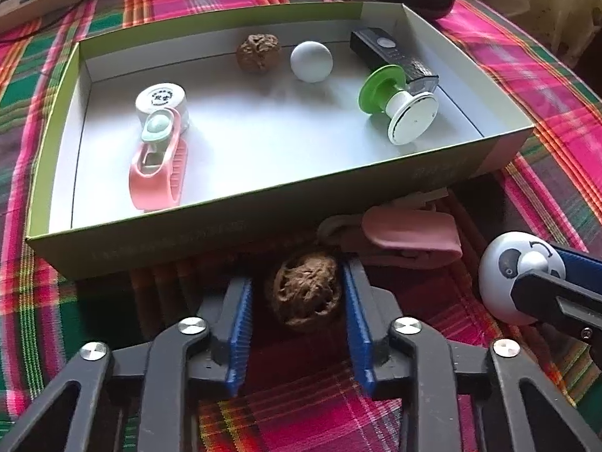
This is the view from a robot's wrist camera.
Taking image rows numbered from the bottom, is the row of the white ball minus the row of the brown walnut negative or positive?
positive

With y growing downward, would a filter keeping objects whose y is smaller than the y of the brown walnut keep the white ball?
yes

